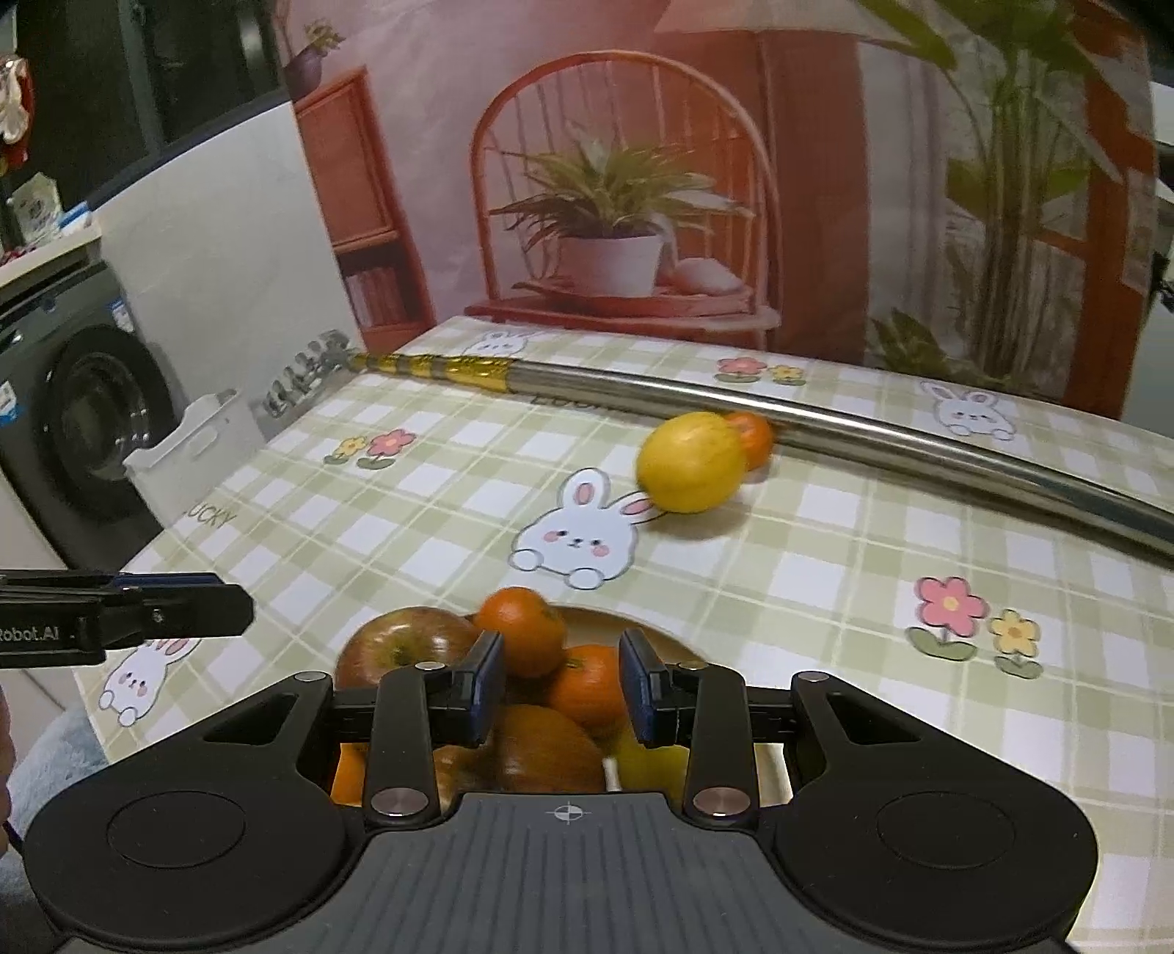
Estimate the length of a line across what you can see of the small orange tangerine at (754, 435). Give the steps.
Physical span ≈ 3.5 cm
Edge pixels: (744, 412), (766, 464)
Apparent span = sqrt((766 - 744)^2 + (464 - 412)^2) = 56 px
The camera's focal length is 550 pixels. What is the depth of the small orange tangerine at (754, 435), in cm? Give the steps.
Depth = focal length * physical span / apparent span = 550 * 3.5 / 56 = 34.4 cm
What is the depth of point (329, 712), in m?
0.082
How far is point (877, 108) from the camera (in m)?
0.393
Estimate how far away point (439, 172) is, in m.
0.675
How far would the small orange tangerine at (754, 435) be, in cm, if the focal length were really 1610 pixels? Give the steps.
Depth = focal length * physical span / apparent span = 1610 * 3.5 / 56 = 100.6 cm
